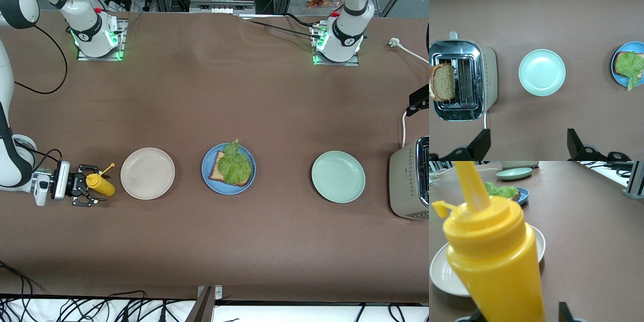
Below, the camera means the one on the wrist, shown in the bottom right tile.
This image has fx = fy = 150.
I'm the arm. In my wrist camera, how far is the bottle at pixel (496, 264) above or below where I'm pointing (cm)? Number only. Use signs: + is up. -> +6.6
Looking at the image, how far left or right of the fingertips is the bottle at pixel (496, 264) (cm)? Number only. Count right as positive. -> -0.6
